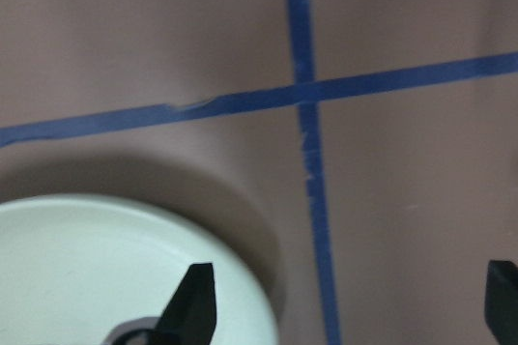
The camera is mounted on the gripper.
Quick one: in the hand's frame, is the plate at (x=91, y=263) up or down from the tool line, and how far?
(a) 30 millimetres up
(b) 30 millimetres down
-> b
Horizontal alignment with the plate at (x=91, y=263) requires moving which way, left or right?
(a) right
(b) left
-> b
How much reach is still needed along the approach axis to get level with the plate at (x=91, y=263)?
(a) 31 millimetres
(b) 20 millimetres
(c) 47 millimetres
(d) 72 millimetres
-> d
